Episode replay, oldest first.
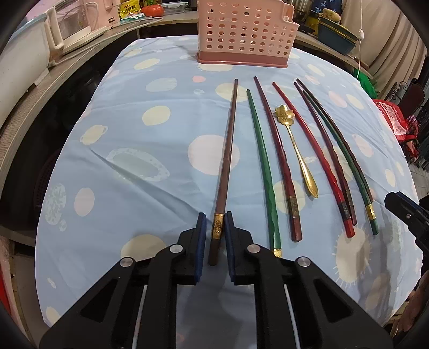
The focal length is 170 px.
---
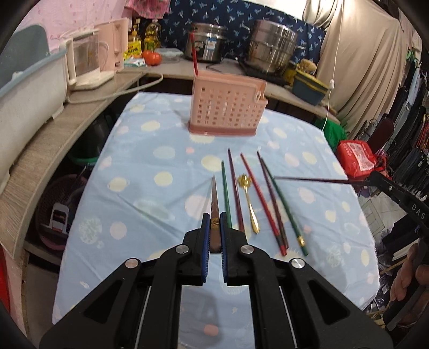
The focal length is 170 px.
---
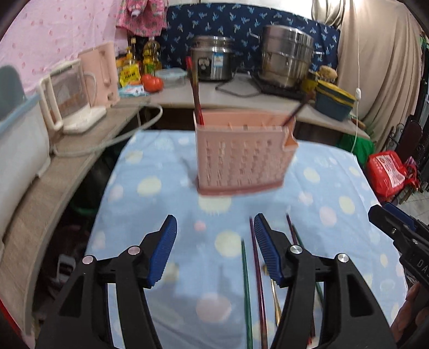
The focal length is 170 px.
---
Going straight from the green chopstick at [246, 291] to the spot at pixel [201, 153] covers 22.0 cm.
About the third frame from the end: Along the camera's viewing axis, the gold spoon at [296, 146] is 16.6 cm out.
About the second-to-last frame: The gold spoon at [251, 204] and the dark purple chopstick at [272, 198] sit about 5.0 cm from each other.
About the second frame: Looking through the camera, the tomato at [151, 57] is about 63.4 cm away.
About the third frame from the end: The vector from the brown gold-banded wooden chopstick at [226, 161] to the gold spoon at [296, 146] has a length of 8.3 cm.
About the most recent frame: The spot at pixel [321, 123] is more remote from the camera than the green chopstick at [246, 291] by 38.7 cm.
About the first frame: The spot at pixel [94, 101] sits 20.0 cm from the camera.
